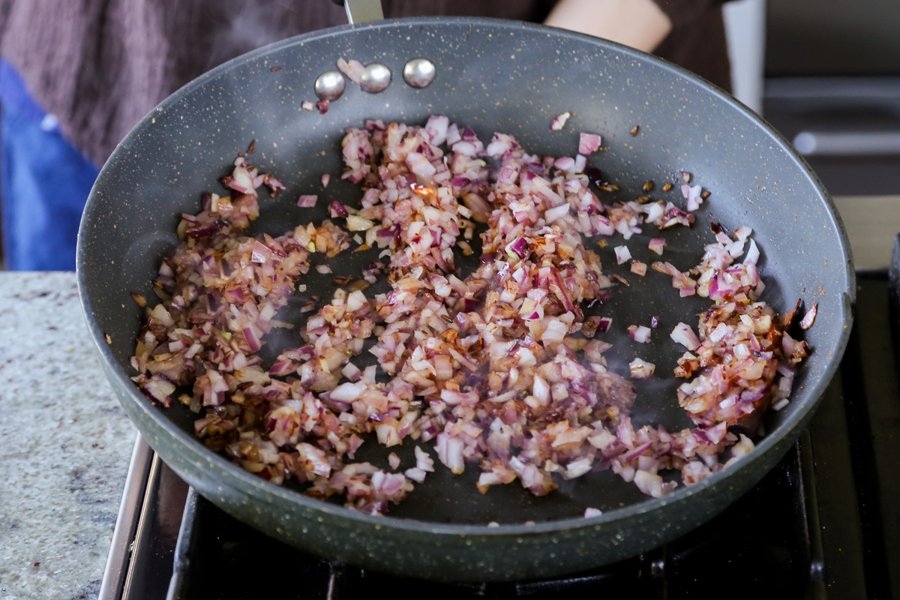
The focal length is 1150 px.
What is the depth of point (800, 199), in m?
0.48
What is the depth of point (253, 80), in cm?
51.9
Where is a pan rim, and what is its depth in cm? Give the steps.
Location: (481, 530)
Endpoints: (82, 292), (849, 319)
Span in the image = √((849 - 82)² + (319 - 292)²) = 767 px
Real span ≈ 25.4 cm
Distance = focal length × real span / span in the image = 1150 × 25.4 / 767 = 38.1 cm
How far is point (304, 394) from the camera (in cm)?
45.3
